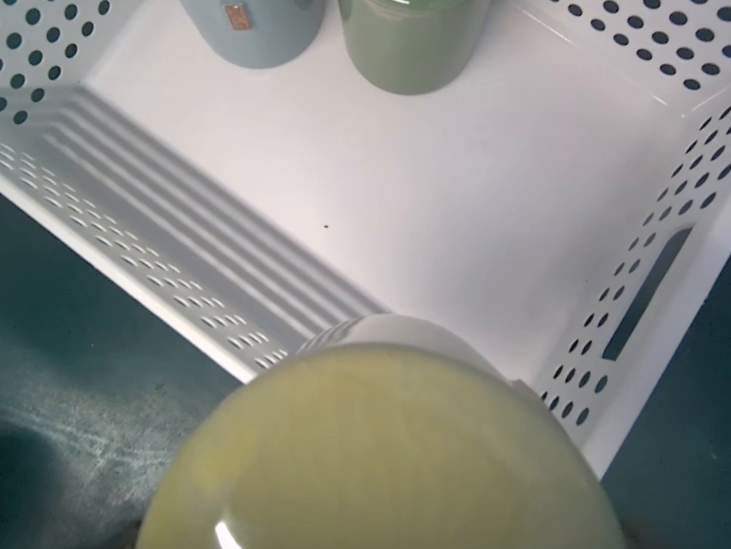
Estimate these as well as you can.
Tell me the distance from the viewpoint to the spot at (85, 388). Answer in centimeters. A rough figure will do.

28 cm

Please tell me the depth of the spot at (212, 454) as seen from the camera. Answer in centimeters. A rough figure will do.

8 cm

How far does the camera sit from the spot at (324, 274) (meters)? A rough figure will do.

0.29 m

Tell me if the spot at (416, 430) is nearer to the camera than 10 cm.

yes

